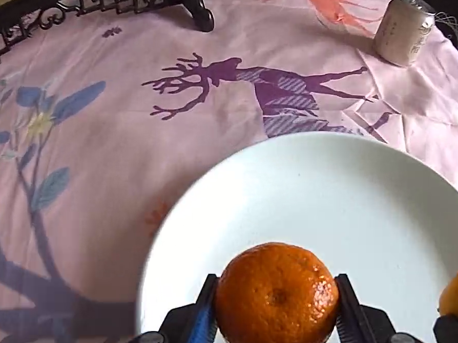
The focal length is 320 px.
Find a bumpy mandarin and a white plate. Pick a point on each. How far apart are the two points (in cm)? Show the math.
Bumpy mandarin: pixel (275, 303), depth ≈ 9.4 cm
White plate: pixel (327, 194), depth ≈ 22.8 cm
Gap in the image plane ≈ 5.3 cm
Depth gap = 22.8 - 9.4 = 13.4 cm
Distance = √(gap in the image plane² + depth gap²) = √(5.3² + 13.4²) = 14.4 cm
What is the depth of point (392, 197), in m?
0.23
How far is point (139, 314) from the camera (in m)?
0.14
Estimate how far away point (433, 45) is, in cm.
41.8
